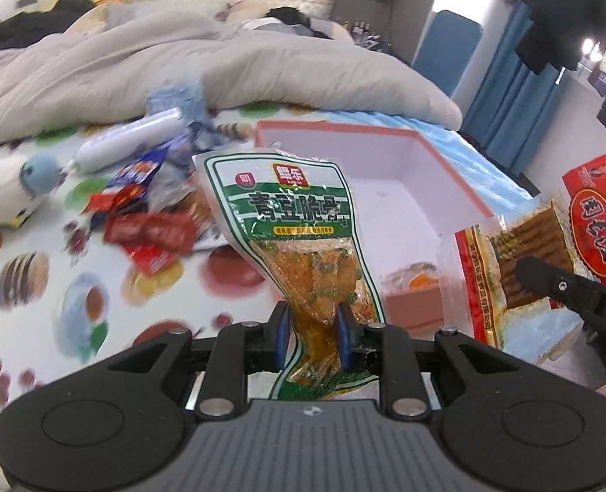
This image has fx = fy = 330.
(1) Which one is more distant from the lens: the spot at (140, 40) or the spot at (361, 26)?
Solution: The spot at (361, 26).
(2) Which one is more distant from the lens: the spot at (430, 306) or the spot at (488, 200)?
Solution: The spot at (488, 200).
(3) Which one is more distant from the lens: the spot at (354, 369) or the spot at (153, 373)?
Solution: The spot at (354, 369).
(4) 10 centimetres — is the spot at (341, 185) closer than that to the camera?
Solution: No.
